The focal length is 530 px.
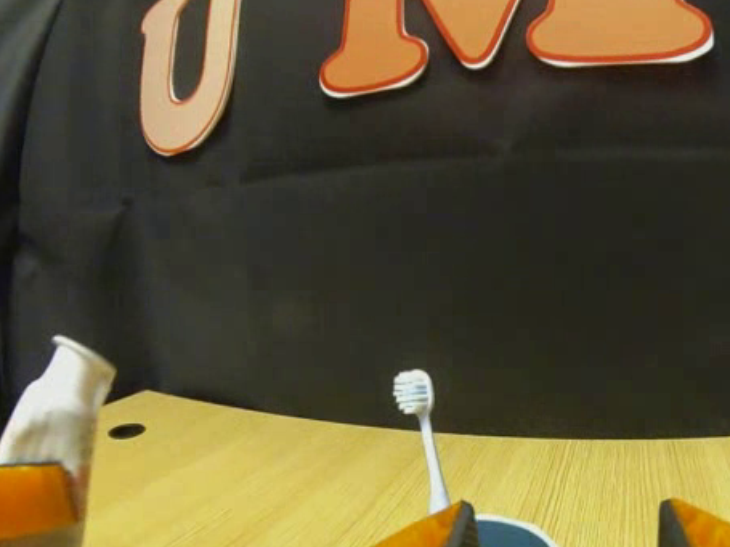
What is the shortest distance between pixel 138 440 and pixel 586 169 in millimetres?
593

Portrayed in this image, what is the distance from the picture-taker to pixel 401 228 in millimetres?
499

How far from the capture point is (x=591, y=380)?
43.1 cm

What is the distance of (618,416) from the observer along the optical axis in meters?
0.426

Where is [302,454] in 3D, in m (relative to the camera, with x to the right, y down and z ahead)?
(-0.077, 0.205, 0.502)

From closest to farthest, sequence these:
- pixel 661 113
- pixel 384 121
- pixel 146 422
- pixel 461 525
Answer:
1. pixel 461 525
2. pixel 661 113
3. pixel 384 121
4. pixel 146 422

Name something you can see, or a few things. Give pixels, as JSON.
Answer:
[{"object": "tube", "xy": [53, 413]}, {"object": "toothbrush", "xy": [421, 429]}]

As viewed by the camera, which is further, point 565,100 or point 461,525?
point 565,100

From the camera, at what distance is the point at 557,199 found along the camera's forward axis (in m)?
0.407

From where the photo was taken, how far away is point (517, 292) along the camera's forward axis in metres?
0.449

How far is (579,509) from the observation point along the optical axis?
330mm

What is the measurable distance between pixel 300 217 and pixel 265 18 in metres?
0.281

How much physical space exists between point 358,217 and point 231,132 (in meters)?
0.230

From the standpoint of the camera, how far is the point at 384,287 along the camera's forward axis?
0.527 m

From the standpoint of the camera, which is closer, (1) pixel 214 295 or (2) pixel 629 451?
(2) pixel 629 451

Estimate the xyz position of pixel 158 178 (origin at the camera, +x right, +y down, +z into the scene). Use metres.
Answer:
(-0.329, -0.157, 0.731)

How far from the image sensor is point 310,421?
59.6cm

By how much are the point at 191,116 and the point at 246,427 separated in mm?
454
